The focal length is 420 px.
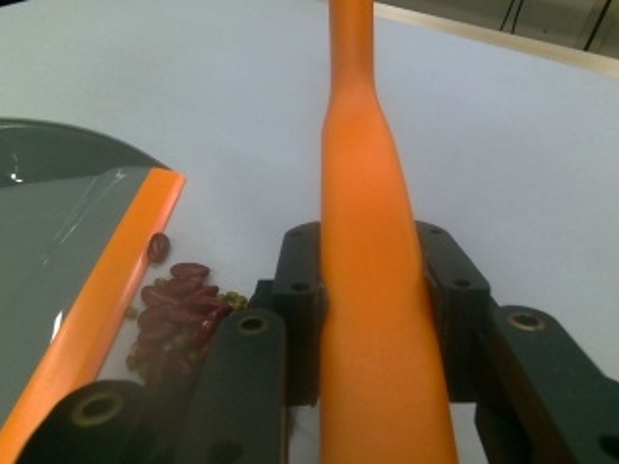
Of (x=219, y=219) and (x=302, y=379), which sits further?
(x=219, y=219)

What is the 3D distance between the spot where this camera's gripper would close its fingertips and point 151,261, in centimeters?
10.2

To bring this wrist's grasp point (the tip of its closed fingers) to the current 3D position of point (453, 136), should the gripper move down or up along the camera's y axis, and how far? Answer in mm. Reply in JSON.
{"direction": "up", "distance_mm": 64}

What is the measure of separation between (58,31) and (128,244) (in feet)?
0.897

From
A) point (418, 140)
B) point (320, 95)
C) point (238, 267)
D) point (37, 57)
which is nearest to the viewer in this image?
point (238, 267)

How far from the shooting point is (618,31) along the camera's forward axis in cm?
113.0

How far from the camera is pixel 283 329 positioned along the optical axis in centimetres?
6.9

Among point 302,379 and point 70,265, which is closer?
point 302,379

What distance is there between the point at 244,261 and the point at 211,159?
0.077m

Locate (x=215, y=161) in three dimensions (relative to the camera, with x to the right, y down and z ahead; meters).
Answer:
(-0.050, -0.038, 0.228)

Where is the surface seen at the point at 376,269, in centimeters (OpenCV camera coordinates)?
(1.4, 0.8, 8.6)

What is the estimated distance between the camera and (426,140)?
24.4 centimetres

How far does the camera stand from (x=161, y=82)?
11.49 inches

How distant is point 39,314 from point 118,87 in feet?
0.595

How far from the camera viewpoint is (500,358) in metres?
0.065

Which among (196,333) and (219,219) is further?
(219,219)

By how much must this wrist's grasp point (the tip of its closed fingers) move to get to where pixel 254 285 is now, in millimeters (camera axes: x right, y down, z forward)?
(-35, 15, 57)

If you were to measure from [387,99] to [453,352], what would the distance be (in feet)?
0.762

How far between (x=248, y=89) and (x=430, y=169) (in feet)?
0.453

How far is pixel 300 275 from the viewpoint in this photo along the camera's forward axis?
0.082 meters

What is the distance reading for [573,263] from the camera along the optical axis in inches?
7.01

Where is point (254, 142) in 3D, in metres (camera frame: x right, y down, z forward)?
(-0.031, -0.051, 0.241)

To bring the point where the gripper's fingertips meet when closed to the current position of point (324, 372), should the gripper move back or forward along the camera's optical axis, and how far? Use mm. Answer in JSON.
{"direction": "back", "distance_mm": 36}

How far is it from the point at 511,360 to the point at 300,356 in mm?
36

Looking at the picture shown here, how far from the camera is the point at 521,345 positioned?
62 millimetres

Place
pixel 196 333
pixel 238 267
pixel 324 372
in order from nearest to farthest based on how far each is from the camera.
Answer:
pixel 324 372 < pixel 196 333 < pixel 238 267

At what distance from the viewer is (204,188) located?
211mm
